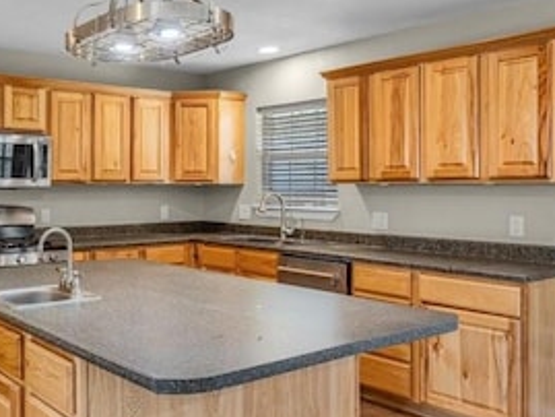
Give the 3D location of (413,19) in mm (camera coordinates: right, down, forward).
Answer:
(876, -1264, 4619)

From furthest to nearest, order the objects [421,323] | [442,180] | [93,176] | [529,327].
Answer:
[93,176]
[442,180]
[529,327]
[421,323]

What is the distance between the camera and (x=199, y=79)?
6.56 meters

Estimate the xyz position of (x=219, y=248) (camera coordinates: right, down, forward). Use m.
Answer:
(-0.49, 0.33, 5.46)

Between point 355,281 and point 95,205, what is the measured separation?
2508mm

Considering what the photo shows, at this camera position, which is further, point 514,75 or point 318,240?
point 318,240

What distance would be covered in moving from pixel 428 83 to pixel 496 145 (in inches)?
23.4

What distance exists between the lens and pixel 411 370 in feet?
13.7

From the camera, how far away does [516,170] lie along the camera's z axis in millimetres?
4044

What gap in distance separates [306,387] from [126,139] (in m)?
3.59

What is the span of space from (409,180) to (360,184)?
0.64 meters

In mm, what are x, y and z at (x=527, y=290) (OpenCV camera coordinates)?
(1243, 414, 3705)

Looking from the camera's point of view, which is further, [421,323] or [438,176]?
[438,176]

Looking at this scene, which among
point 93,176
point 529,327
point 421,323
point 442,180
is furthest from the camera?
point 93,176

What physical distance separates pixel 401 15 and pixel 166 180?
2476 millimetres

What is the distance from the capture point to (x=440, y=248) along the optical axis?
469cm

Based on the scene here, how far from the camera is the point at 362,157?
4.83m

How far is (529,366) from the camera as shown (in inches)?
146

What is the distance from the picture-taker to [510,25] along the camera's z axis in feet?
14.2

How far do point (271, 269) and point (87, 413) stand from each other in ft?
10.5

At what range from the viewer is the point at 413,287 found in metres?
4.15

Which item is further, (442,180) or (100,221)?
(100,221)

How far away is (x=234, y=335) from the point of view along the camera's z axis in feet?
6.64
